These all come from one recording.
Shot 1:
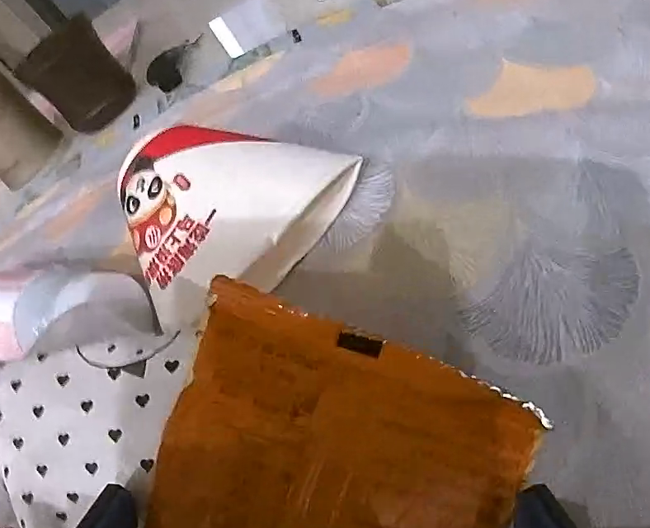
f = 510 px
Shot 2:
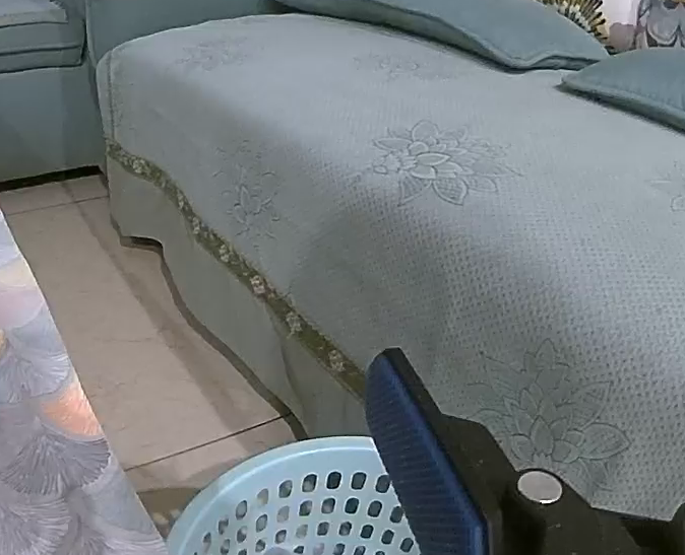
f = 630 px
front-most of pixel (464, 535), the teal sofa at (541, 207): pixel (464, 535)
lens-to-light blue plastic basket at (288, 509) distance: 49.6 cm
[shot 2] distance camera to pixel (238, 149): 74.0 cm
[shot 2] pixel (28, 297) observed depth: 36.1 cm
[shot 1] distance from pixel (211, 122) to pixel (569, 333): 23.3 cm
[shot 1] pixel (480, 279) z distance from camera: 15.1 cm
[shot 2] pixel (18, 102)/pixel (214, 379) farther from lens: pixel (18, 102)
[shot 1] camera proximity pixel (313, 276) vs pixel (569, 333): pixel (569, 333)
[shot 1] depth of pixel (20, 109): 37.2 cm
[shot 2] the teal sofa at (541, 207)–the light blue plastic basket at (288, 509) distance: 32.4 cm
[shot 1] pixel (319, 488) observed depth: 9.8 cm
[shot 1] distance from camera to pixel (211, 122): 28.9 cm
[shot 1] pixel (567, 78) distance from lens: 19.0 cm
